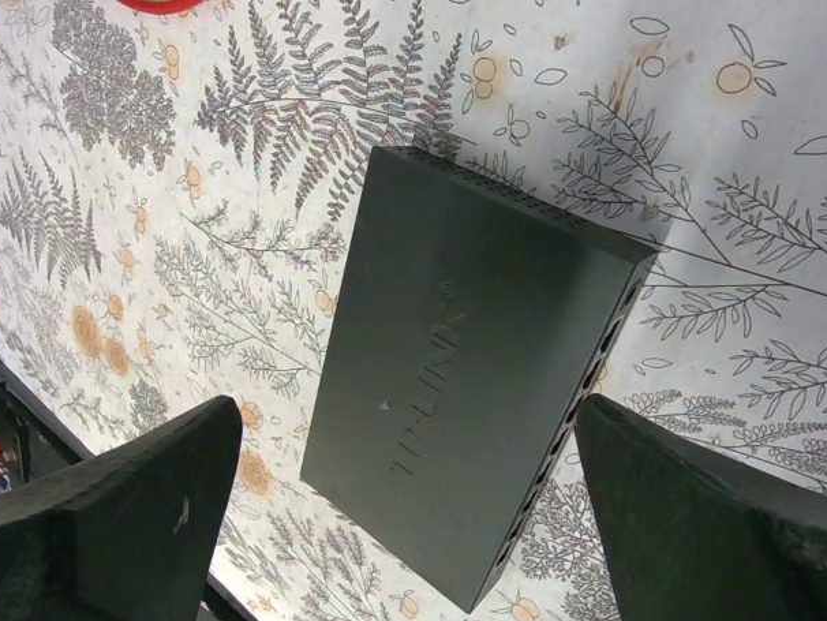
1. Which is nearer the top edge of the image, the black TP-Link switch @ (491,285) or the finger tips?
the black TP-Link switch @ (491,285)
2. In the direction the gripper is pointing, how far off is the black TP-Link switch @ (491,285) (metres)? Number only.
0.054
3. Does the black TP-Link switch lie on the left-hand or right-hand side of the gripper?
right
